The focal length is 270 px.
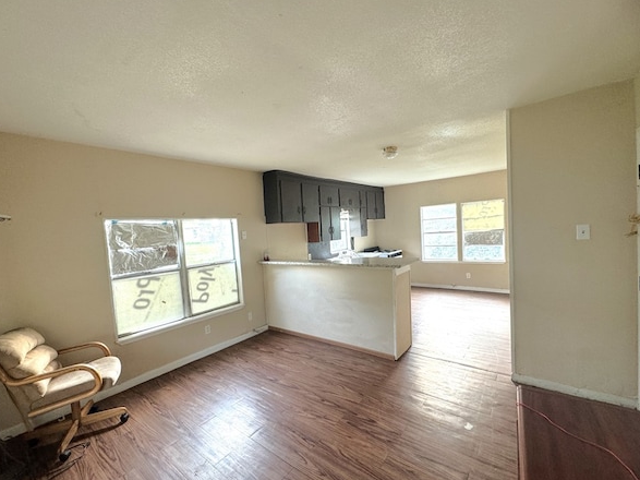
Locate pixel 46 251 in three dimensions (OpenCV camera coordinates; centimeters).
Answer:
(-234, 10, 231)

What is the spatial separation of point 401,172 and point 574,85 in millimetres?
2979

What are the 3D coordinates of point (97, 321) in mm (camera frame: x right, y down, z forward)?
(-2133, 780, 2580)

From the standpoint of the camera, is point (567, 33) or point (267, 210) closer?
point (567, 33)

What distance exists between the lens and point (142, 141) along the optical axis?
2.57 meters

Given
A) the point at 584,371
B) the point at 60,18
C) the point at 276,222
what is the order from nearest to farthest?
the point at 60,18 < the point at 584,371 < the point at 276,222

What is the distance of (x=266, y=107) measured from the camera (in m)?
2.02

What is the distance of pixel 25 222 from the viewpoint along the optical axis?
221cm

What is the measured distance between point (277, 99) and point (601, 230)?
254 cm

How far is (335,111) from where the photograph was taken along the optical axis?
2.18 metres

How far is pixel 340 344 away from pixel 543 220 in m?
2.43

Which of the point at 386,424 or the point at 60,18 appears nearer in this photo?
the point at 60,18

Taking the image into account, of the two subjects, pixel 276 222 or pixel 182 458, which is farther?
pixel 276 222

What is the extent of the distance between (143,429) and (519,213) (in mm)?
3530

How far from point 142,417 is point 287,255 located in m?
2.81

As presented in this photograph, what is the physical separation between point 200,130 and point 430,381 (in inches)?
121

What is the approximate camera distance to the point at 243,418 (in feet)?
7.15

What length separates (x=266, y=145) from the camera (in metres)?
2.92

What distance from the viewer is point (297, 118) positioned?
2.26m

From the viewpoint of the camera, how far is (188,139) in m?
2.58

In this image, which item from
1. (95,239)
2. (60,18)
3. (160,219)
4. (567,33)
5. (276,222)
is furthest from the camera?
(276,222)

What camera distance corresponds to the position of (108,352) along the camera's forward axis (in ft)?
7.95

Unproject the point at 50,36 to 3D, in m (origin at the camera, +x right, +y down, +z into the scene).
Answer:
(-1.18, -0.89, 1.21)
